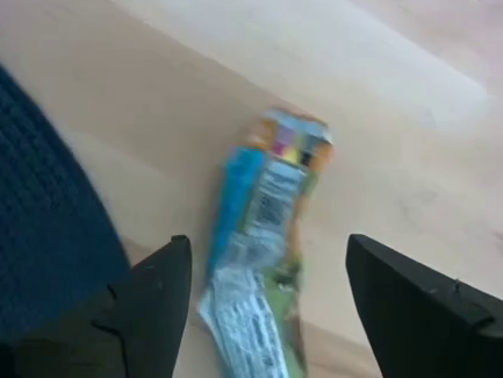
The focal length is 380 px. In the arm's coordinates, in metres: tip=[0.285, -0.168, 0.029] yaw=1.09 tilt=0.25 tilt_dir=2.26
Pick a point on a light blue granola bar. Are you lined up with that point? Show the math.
Light blue granola bar: pixel (257, 257)
Spot straight below the gripper: (269, 239)
Gap right in the picture ≈ -0.003 m
Gap up in the picture ≈ -0.007 m
Picture right, in the arm's axes = (cos(yaw), sin(yaw)) = (cos(1.09), sin(1.09)) = (0.462, 0.887)
Picture up, in the arm's axes = (-sin(yaw), cos(yaw)) = (-0.887, 0.462)
Move = gap right * picture right + gap up * picture up = -0.003 * (0.462, 0.887) + (-0.007) * (-0.887, 0.462) = (0.005, -0.006) m
Goal = tip + move = (0.285, -0.168) + (0.005, -0.006) = (0.290, -0.174) m
Distance to move = sqrt(0.005^2 + (-0.006)^2) = 0.008 m
Lined up (within 0.02 m)? 0.008 < 0.02, so yes
